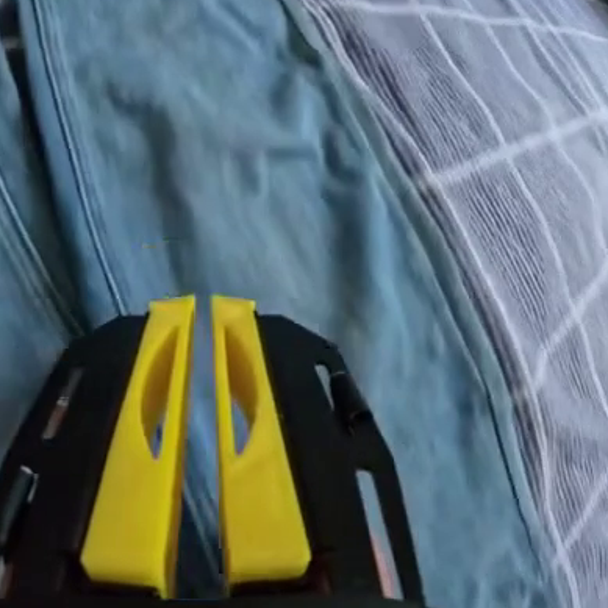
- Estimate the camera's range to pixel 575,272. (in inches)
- About 18.7in.
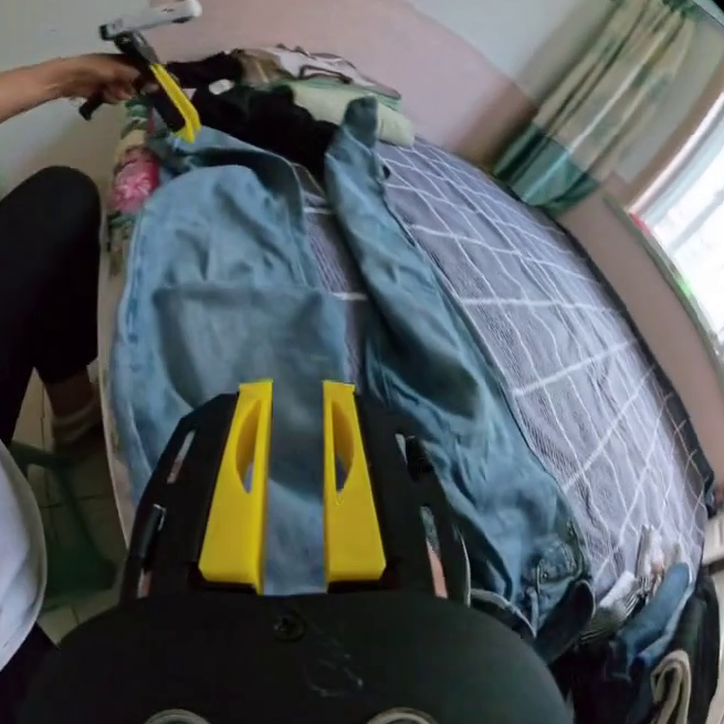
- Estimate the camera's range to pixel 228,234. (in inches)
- About 13.8in.
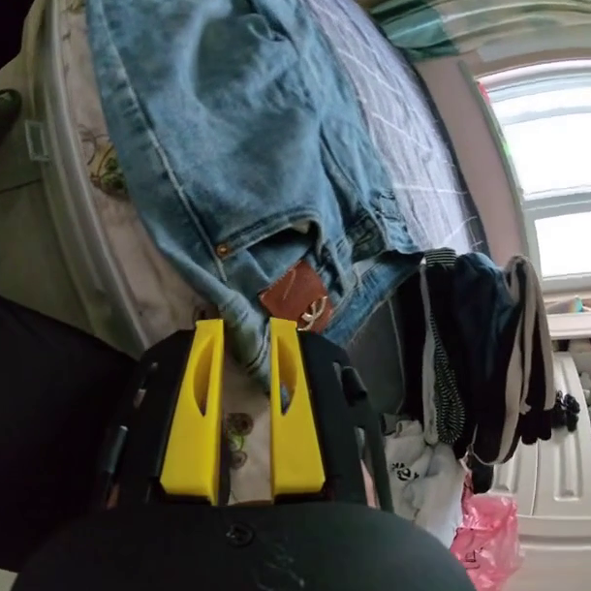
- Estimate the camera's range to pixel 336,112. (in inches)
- About 15.2in.
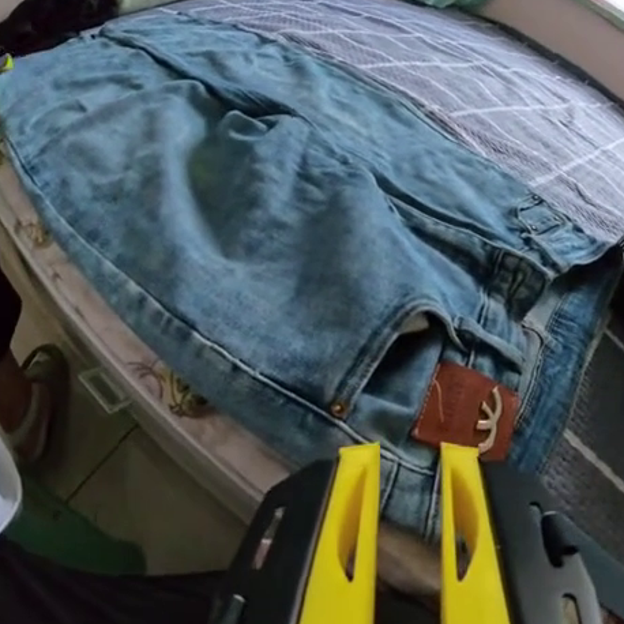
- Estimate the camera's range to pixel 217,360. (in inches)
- About 8.8in.
